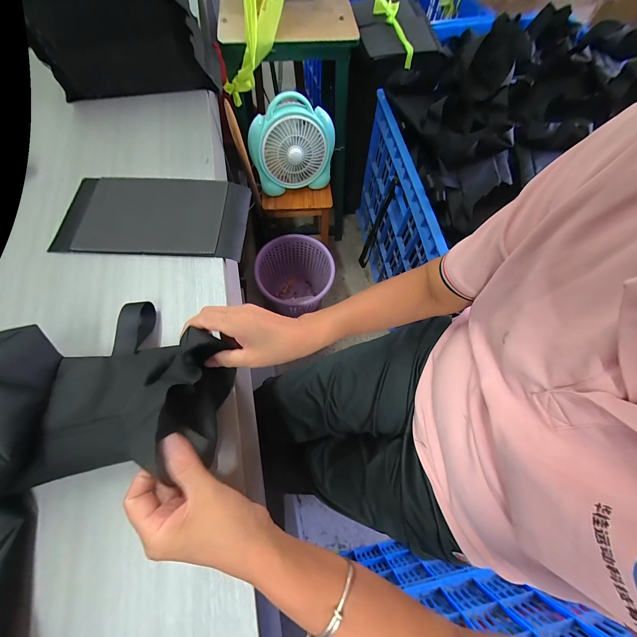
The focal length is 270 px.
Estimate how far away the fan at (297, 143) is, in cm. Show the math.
Edges: (284, 91), (283, 194)
Actual size ~ 30.1 cm
Apparent size = sqrt((284 - 283)**2 + (194 - 91)**2) = 103 px
Distance from the camera = focal length * actual size / apparent size = 270 * 30.1 / 103 = 78.9 cm
